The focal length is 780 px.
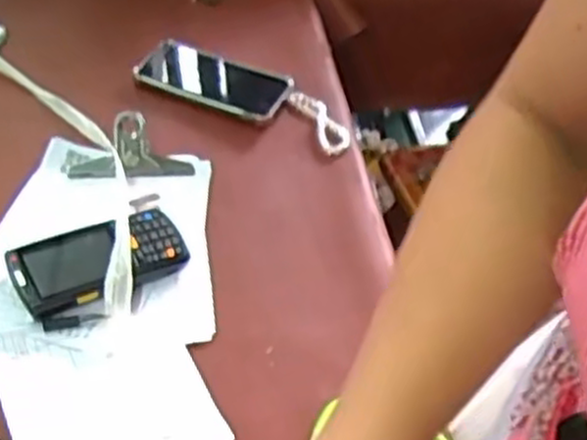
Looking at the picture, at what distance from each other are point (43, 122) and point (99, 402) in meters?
0.381

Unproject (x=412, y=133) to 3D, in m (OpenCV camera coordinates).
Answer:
(0.295, -0.215, 2.009)

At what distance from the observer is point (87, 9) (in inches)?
40.79

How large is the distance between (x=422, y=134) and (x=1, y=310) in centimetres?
156.0

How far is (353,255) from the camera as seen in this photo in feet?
2.329

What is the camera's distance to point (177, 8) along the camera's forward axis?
40.50 inches

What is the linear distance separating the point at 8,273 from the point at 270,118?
0.327 m

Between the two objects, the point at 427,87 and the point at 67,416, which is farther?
the point at 427,87

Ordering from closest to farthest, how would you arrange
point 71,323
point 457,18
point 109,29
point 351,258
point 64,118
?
point 71,323
point 351,258
point 64,118
point 109,29
point 457,18

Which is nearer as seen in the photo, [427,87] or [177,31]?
[177,31]

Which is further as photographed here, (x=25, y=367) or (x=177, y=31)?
(x=177, y=31)

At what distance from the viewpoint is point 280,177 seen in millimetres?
770

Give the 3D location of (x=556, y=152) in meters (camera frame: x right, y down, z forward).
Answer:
(0.119, -0.030, 0.369)

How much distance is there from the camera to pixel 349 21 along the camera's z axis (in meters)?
1.103

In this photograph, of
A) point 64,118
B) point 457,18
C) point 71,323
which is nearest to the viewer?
point 71,323

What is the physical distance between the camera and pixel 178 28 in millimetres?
1053

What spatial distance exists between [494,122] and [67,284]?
14.55 inches

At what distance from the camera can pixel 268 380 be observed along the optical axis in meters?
0.622

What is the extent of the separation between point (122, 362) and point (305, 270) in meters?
0.183

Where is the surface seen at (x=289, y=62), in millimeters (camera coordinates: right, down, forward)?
(-7, -217, 1095)

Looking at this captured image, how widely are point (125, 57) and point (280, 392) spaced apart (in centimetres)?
57.8

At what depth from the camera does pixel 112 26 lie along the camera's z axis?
3.407 ft

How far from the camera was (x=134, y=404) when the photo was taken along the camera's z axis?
57.2 cm
